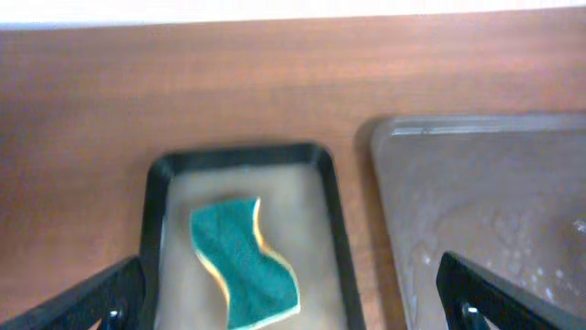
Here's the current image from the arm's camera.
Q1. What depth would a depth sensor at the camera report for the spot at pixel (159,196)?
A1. I'd say 12.1 inches.

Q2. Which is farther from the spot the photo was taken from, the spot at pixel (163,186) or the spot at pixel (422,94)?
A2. Farther: the spot at pixel (422,94)

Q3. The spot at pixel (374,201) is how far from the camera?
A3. Depth: 13.2 inches.

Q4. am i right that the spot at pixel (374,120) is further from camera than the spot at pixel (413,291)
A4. Yes

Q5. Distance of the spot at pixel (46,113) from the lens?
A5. I'd say 14.7 inches.

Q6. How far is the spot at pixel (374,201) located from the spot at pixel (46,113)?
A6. They're about 16.6 inches apart.

